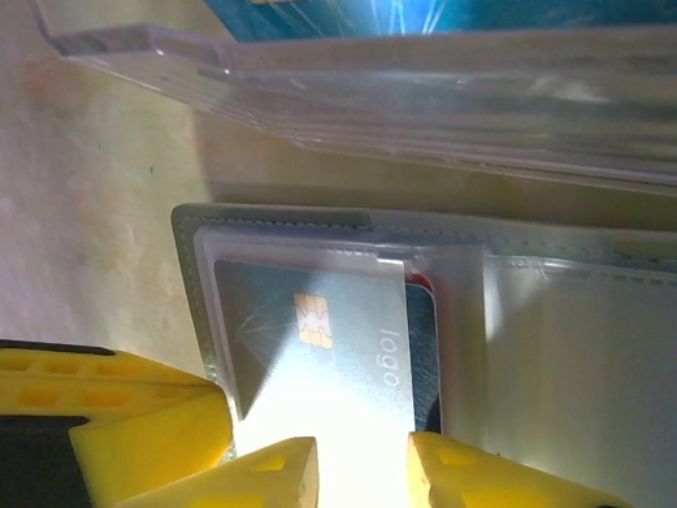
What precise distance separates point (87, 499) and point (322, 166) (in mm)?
80

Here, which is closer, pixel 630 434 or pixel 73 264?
pixel 630 434

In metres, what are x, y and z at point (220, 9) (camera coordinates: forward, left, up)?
(0.071, 0.016, 0.034)

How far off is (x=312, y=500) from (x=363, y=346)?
0.028 metres

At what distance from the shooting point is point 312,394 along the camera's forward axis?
0.107m

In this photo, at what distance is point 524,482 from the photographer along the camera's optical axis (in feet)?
0.228

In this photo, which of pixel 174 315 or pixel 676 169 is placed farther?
pixel 174 315

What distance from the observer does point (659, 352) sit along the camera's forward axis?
0.218 ft

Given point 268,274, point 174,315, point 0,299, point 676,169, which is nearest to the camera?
point 676,169

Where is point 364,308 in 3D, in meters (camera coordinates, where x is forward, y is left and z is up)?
(0.091, -0.005, -0.010)

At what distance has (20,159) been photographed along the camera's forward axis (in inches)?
8.02

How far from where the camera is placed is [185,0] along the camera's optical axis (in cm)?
11.4

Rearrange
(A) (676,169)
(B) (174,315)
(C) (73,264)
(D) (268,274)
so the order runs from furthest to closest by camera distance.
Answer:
(C) (73,264)
(B) (174,315)
(D) (268,274)
(A) (676,169)

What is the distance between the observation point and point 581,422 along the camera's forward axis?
7.6 centimetres

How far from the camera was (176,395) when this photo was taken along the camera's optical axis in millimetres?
119

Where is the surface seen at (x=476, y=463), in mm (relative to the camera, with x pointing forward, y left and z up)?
(75, -21, -32)

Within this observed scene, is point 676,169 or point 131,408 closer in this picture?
point 676,169

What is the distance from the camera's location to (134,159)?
0.148 metres

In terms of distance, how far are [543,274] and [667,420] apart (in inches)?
1.01

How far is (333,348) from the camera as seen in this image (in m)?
0.099

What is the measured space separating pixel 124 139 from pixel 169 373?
0.069 meters

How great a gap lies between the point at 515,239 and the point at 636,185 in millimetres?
19
